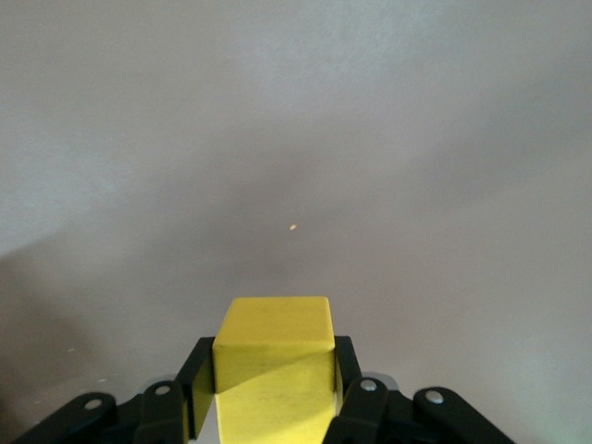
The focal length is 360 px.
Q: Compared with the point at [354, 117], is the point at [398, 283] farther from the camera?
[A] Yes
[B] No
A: [A] Yes
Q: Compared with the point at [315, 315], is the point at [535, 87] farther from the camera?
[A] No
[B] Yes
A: [B] Yes
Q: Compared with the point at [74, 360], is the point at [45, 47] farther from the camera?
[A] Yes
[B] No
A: [B] No
